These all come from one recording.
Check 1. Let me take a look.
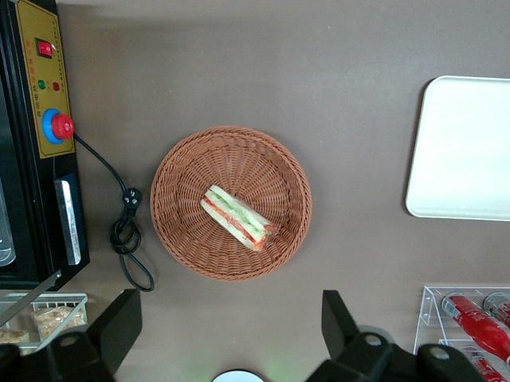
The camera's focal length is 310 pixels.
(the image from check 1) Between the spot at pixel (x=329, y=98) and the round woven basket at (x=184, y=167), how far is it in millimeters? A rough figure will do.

296 mm

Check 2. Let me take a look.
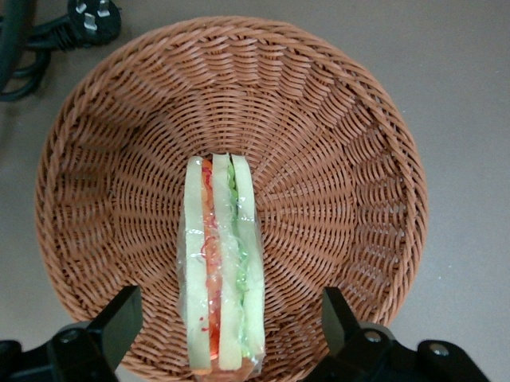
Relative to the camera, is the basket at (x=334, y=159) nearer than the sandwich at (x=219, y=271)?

No

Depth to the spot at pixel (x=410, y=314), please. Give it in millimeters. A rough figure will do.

296 mm

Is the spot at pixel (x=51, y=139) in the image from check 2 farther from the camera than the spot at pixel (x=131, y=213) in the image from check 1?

No

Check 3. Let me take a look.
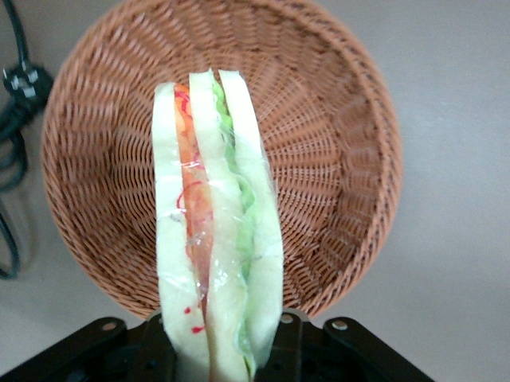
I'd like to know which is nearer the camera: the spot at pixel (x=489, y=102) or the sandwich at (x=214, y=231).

The sandwich at (x=214, y=231)

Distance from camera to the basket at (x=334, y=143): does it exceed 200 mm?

Yes

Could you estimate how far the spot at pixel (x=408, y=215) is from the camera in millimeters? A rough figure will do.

298 mm

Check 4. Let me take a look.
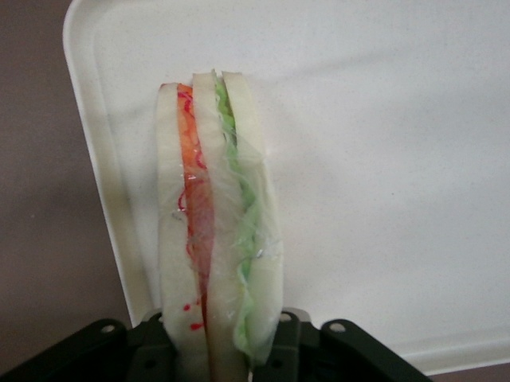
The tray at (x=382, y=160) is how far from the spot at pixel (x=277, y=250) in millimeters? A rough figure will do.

116 mm

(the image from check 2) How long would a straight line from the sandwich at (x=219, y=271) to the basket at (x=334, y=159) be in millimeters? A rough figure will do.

138 mm

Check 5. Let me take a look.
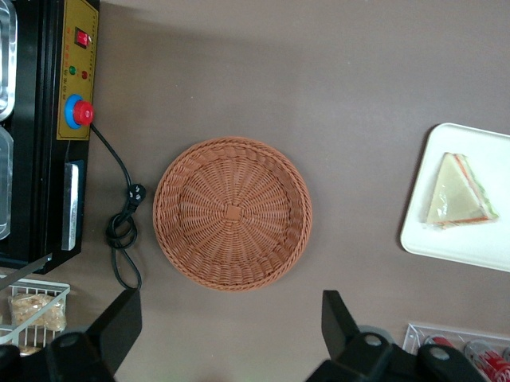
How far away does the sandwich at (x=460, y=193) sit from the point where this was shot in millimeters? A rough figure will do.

613 mm

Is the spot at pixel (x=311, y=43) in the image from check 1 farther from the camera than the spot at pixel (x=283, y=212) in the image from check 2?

Yes

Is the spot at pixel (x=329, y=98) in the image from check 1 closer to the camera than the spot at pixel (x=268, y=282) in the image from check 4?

No

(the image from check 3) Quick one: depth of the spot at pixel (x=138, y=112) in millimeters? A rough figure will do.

282 mm

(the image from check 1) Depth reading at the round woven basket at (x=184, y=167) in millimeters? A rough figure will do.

578 mm

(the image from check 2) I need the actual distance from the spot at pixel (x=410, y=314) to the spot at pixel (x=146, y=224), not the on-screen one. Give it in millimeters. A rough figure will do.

262 mm

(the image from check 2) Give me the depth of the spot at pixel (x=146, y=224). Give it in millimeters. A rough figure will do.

272 mm

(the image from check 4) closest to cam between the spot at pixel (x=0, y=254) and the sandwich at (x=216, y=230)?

The sandwich at (x=216, y=230)

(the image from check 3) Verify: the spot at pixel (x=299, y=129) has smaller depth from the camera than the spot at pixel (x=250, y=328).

No

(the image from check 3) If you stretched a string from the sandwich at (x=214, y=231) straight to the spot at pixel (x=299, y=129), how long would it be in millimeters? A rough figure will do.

191 mm

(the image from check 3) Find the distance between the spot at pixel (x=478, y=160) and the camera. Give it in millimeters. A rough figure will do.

284 mm

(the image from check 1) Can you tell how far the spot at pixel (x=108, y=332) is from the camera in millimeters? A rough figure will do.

115 mm

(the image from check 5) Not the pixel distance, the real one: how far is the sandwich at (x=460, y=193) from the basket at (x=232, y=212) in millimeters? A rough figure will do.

455 mm

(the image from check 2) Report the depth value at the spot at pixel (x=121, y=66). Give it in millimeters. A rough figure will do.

214 mm

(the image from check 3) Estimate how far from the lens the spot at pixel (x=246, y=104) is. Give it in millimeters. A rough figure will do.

118 mm

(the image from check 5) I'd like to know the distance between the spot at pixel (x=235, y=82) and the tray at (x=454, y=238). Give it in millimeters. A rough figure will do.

541 mm

